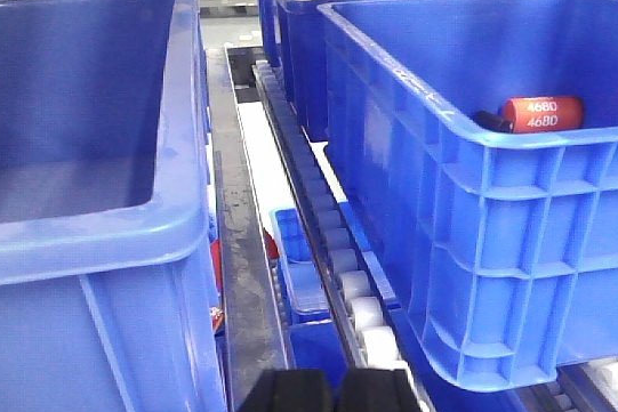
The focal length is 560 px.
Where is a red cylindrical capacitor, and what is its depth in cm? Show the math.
Position in the image: (534, 114)
Endpoints: (503, 115), (581, 113)
Size in the image = sqrt((581 - 503)^2 + (115 - 113)^2) = 78 px
Real size ≈ 8.8 cm
Depth = focal length * real size / size in the image = 560 * 8.8 / 78 = 63.2 cm
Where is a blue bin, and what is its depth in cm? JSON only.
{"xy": [508, 191], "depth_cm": 26.9}
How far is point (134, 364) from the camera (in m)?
0.229
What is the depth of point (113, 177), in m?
0.592
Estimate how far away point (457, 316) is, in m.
0.330
